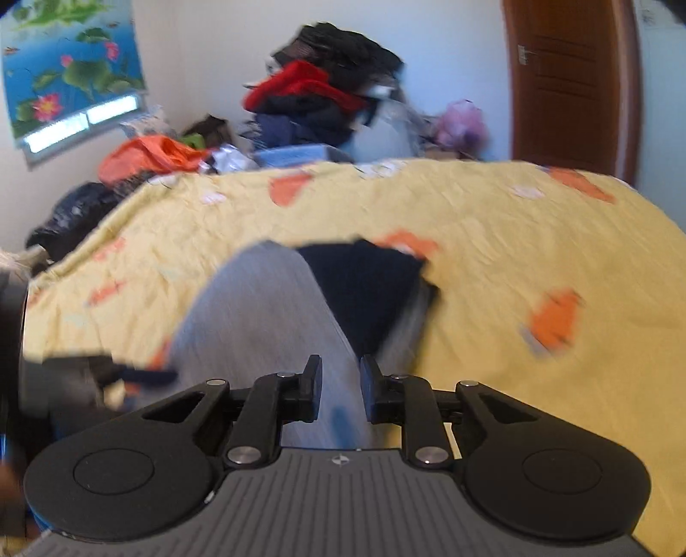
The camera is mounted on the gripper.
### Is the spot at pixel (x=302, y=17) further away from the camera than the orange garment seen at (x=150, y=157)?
Yes

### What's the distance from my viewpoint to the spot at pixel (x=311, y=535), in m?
It's 0.037 m away.

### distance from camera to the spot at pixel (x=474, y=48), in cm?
Roughly 153.1 cm from the viewpoint.

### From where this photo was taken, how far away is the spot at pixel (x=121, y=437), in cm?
Approximately 5.2 cm.

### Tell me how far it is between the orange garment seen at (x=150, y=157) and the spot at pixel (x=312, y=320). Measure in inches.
I get 39.2 in.

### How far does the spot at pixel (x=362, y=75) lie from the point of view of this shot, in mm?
Looks like 1557 mm.

